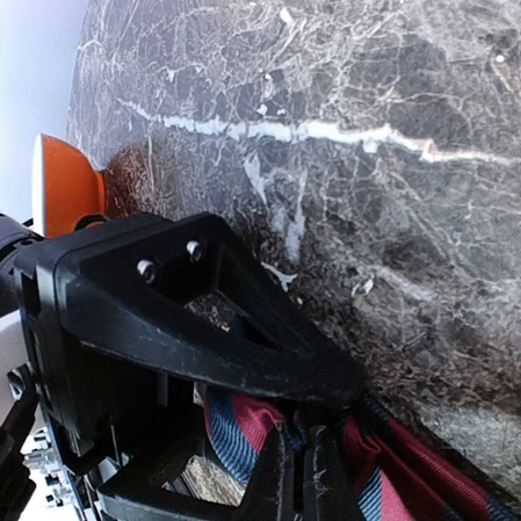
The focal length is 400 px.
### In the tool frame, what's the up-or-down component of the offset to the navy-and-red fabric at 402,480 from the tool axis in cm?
down by 0.4 cm

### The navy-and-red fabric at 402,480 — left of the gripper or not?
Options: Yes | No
No

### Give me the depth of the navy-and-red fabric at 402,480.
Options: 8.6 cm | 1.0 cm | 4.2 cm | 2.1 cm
8.6 cm

